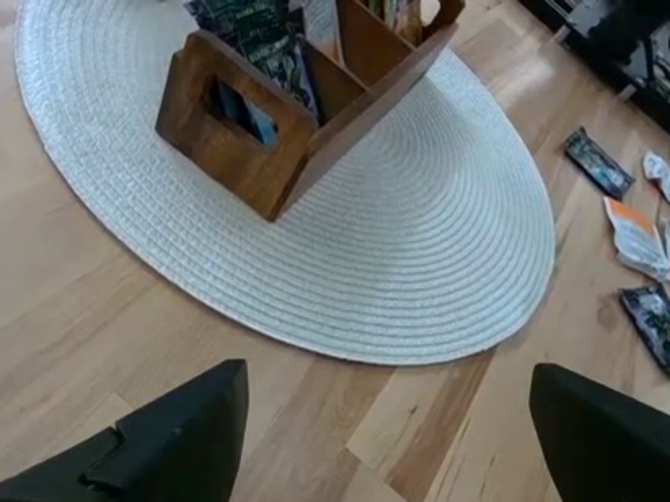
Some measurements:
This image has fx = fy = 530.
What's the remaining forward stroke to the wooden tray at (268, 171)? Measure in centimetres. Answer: 17.5
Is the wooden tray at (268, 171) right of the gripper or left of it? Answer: left
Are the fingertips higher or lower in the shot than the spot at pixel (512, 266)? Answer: lower
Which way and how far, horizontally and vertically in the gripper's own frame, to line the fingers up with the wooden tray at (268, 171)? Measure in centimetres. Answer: 5.3 left, 2.5 up
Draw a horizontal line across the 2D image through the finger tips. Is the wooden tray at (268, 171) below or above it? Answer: above
